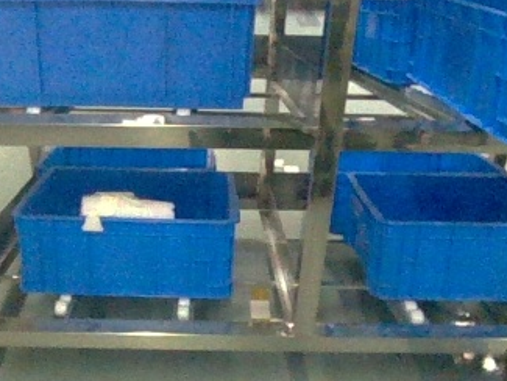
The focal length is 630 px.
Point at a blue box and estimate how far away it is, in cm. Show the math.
Position in the image: (180, 256)
Edges: (17, 230), (232, 235)
Size in pixels = sqrt((232 - 17)^2 + (235 - 230)^2) = 215 px
True size ≈ 39.6 cm
Distance from the camera = focal length * true size / size in pixels = 630 * 39.6 / 215 = 116.0 cm
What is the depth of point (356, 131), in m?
0.932
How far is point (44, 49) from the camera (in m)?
0.933
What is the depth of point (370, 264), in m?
1.245
